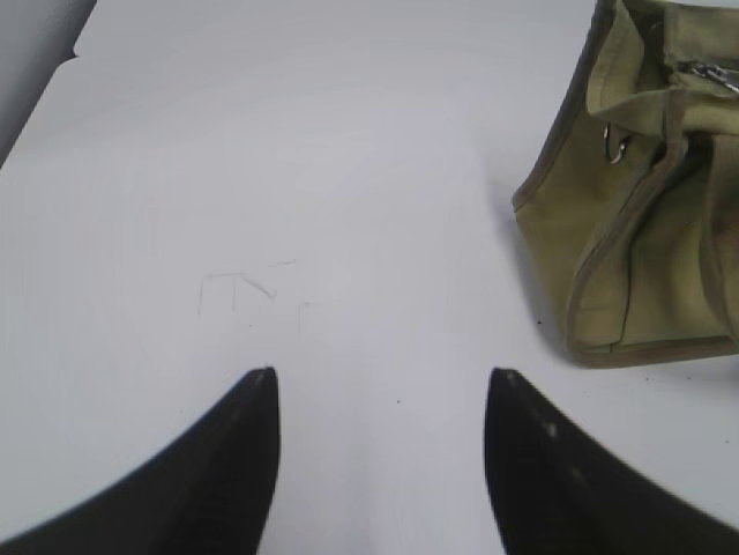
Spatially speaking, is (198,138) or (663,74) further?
(198,138)

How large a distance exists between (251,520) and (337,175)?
44.9cm

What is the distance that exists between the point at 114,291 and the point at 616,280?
13.97 inches

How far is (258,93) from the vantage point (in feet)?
2.042

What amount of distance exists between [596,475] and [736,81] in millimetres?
308

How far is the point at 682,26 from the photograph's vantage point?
311 mm

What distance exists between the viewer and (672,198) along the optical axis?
0.313 meters

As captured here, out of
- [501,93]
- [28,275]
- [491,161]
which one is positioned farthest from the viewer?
[501,93]

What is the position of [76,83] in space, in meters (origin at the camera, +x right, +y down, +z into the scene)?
(-0.320, -0.191, 0.626)

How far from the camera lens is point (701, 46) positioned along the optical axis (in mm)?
311

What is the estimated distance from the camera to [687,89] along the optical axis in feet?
0.900

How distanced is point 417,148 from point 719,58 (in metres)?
0.288

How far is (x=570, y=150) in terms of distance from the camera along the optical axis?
1.243ft

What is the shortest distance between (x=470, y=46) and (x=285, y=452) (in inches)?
21.36

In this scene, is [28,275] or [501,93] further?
[501,93]

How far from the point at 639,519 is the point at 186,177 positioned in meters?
0.510

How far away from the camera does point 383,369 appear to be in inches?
15.49

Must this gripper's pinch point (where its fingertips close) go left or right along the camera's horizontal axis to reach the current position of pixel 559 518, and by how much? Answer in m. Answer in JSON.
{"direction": "right", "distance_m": 0.023}

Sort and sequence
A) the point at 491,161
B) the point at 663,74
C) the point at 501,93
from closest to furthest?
1. the point at 663,74
2. the point at 491,161
3. the point at 501,93

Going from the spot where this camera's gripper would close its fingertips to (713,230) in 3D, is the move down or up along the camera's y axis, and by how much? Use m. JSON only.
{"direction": "up", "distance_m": 0.050}

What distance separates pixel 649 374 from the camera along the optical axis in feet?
1.298

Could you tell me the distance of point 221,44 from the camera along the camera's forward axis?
691 mm

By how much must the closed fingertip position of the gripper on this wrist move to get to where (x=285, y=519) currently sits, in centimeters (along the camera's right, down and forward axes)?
(-5.0, 11.3, 20.6)

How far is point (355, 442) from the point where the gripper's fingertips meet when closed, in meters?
0.251

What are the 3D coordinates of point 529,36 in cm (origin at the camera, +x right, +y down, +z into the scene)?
(20.1, -27.8, 71.7)

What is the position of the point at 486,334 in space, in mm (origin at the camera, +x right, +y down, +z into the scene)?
(86, 55, 414)

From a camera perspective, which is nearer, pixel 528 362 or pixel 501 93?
pixel 528 362
